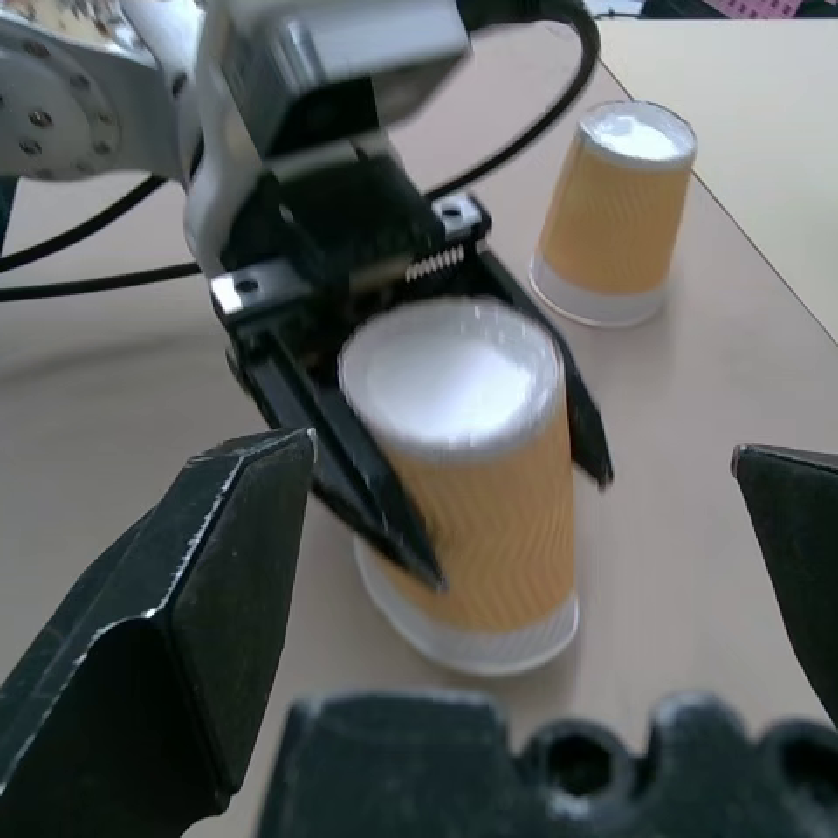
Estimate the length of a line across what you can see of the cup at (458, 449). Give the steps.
Actual span ~ 11.2 cm
Edge pixels: (445, 298), (478, 674)
Span in the image = sqrt((478 - 445)**2 + (674 - 298)**2) = 377 px
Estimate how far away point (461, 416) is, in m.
0.165
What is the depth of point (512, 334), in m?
0.182
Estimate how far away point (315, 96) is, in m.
0.131
